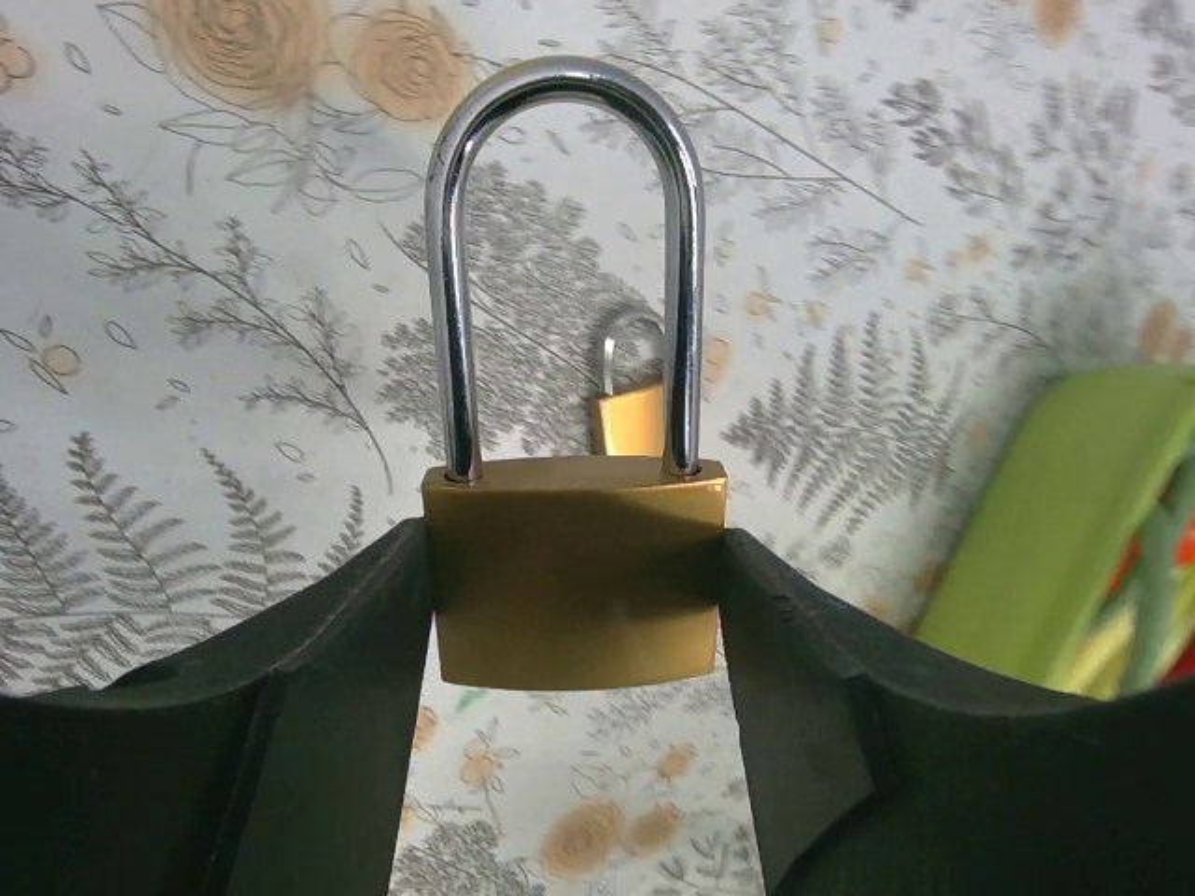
**Question:** How wide is the brass padlock at (x=574, y=564), so I know how far to open the claw?
**Answer:** approx. 4.8 cm

**Question:** Estimate the actual length of the brass padlock at (x=574, y=564).
**Answer:** approx. 11.5 cm

